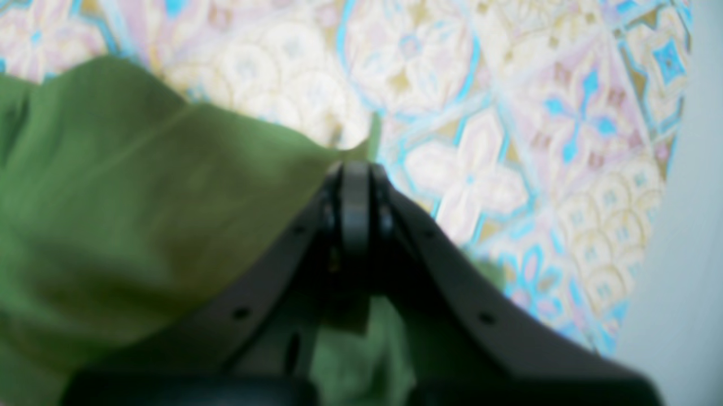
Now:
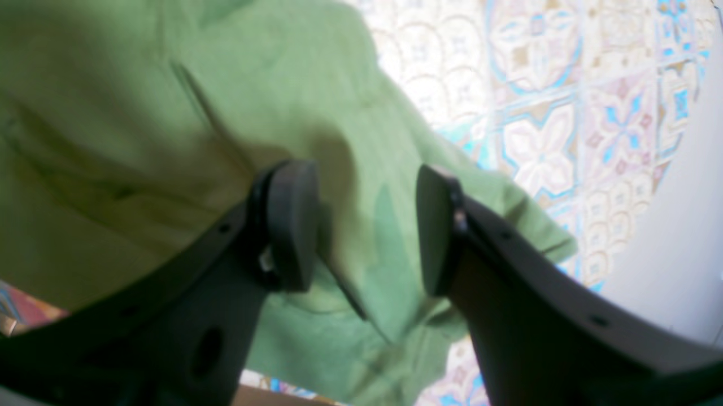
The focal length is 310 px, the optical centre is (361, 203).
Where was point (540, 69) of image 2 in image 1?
[431, 88]
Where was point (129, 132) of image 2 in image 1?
out of view
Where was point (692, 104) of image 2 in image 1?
[686, 57]
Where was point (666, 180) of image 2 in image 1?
[676, 158]
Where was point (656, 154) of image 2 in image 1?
[649, 130]
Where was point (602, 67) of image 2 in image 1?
[520, 61]
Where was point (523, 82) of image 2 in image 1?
[413, 108]
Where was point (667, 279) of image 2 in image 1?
out of view
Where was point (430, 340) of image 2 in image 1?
out of view
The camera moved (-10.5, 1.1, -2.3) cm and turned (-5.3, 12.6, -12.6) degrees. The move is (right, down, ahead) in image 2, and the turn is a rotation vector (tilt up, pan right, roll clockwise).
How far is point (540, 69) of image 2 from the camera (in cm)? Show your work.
Same point in image 1: (431, 88)
Lens distortion: small
Corrected for the turn = (431, 88) rotated by (5.3, -12.6, 12.6) degrees = (390, 70)
Shift in x = 390 - 540 = -150 px
Pixels from centre = 390 - 361 = 29 px
Depth = (focal length * move right - pixels from centre * move ahead) / shift = (310 * (-10.5) - 29 * (-2.3)) / (-150) = (-3255 - (-66.7)) / (-150) = -3188.3 / (-150) = 21.3 cm
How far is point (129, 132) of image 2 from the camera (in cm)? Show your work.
Same point in image 1: out of view, so can't triangulate
Depth by eye ≈ 11.6 cm
